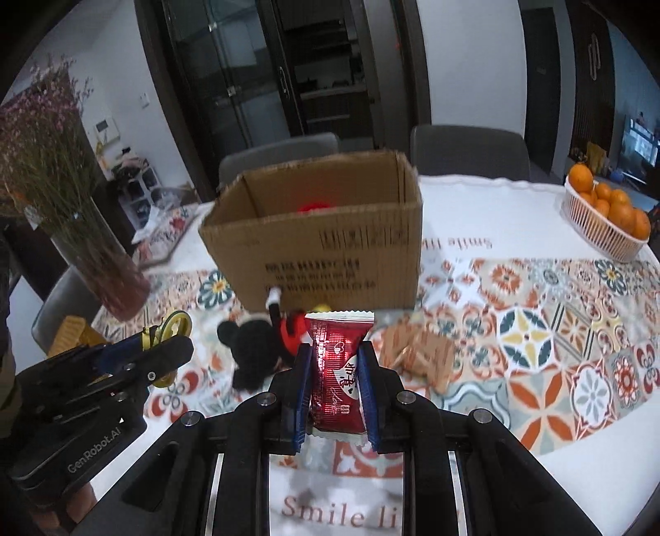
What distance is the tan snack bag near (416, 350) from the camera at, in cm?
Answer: About 23.3 cm
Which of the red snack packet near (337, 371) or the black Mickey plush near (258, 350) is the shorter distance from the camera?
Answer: The red snack packet
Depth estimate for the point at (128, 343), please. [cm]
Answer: About 12.2 cm
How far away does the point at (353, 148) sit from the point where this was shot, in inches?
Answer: About 108.4 in
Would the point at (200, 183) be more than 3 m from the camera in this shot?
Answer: No
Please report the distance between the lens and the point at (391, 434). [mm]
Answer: About 66 mm
